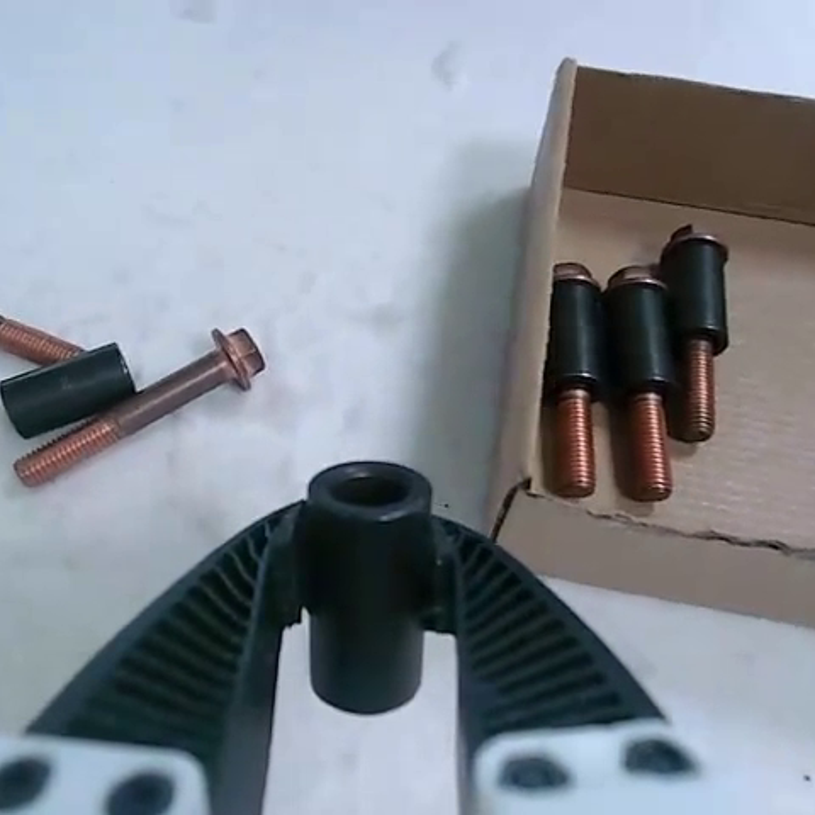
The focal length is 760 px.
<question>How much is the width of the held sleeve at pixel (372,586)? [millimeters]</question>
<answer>around 23 mm</answer>
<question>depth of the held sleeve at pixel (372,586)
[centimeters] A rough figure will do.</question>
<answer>around 12 cm</answer>
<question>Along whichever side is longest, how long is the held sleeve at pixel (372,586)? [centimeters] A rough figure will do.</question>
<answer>around 4 cm</answer>
